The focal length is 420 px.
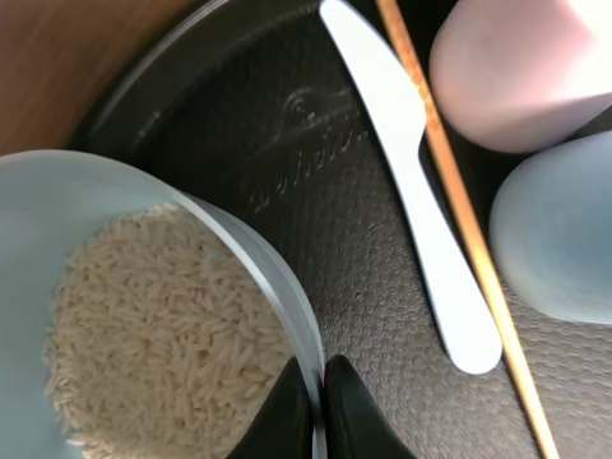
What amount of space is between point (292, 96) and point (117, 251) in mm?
102

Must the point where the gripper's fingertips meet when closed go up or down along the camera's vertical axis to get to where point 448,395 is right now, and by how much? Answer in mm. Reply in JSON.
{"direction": "down", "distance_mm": 36}

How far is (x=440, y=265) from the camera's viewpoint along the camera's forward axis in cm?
17.1

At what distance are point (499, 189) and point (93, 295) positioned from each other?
158 millimetres

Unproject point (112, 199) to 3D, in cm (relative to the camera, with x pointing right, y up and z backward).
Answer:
(-5.5, 0.9, -12.1)

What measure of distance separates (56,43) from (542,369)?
263 mm

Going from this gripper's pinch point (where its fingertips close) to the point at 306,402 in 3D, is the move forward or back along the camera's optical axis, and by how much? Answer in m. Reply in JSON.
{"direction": "back", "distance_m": 0.024}

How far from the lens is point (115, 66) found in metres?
0.194

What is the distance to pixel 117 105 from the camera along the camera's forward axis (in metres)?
0.181

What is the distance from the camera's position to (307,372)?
83 mm

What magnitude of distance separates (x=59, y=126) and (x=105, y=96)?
2.7 cm

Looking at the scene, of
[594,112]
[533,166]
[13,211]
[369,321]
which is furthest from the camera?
[369,321]

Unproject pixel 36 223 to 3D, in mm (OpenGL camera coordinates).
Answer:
(-75, 2, -116)

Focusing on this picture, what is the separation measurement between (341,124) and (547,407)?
149mm

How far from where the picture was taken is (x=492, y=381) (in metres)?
0.171

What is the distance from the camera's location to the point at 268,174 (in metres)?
0.183

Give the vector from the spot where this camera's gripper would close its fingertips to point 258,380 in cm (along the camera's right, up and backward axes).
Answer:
(-1.5, -0.6, -1.6)

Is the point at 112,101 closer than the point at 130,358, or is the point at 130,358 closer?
the point at 130,358

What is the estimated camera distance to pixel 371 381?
17.4 cm

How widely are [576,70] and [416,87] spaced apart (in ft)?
0.221

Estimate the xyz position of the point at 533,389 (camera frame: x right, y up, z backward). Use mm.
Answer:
(95, -67, -168)

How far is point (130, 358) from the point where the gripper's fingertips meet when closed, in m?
0.057

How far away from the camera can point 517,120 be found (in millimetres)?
149

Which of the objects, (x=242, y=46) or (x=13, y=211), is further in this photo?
(x=242, y=46)

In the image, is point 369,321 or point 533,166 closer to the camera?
point 533,166

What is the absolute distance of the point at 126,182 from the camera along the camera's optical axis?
0.390ft

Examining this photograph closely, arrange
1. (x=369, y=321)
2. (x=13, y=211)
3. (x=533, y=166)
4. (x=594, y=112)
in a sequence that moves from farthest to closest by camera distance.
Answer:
(x=369, y=321) > (x=533, y=166) > (x=594, y=112) > (x=13, y=211)
